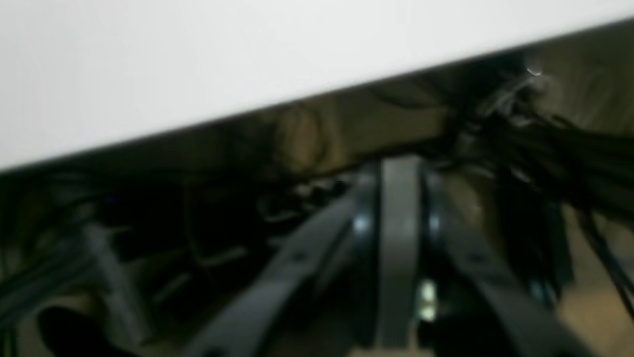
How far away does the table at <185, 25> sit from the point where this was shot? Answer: 13.0 centimetres or so.
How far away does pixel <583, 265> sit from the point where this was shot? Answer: 81.2 centimetres or so.
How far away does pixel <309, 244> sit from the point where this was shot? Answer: 9.2 centimetres or so.
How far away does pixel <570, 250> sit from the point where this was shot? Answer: 80.1 centimetres or so.
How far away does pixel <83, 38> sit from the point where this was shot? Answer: 13.6 centimetres or so.
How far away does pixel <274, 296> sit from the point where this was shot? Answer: 7.8 centimetres or so.
